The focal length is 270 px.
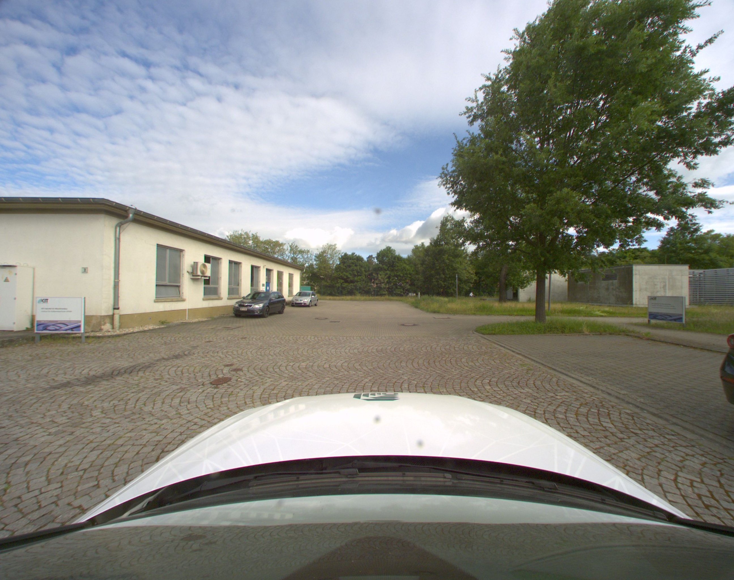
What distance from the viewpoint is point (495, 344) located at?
302 inches

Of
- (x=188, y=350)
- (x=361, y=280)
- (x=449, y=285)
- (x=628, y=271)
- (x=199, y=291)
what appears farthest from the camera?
(x=361, y=280)

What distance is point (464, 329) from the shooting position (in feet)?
35.8

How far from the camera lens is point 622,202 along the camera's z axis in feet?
26.7

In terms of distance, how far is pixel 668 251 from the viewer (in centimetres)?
4295

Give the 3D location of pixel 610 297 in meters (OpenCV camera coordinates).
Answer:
(24.01, 0.90, 27.72)

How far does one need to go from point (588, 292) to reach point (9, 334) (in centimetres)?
4138

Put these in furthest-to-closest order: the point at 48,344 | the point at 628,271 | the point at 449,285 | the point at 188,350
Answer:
the point at 449,285
the point at 628,271
the point at 48,344
the point at 188,350

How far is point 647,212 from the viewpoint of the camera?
782 cm

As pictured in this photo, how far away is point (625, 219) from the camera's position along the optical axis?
330 inches

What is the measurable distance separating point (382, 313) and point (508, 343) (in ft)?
39.4

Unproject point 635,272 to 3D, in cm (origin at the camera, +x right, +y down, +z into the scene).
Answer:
(2401, -145, 2507)

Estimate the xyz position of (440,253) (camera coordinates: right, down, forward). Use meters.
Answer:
(10.58, -5.33, 42.68)

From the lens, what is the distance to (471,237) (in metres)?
10.3

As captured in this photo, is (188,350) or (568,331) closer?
(188,350)

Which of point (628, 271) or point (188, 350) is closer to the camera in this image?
point (188, 350)

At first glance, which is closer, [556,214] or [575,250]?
[556,214]

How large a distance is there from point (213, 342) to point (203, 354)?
1544 millimetres

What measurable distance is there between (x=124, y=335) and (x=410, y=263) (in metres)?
54.2

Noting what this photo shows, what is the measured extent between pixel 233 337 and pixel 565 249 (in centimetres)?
1315

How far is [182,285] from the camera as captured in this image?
1276 cm

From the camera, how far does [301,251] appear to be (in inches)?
2308

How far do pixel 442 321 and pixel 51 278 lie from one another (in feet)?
50.4
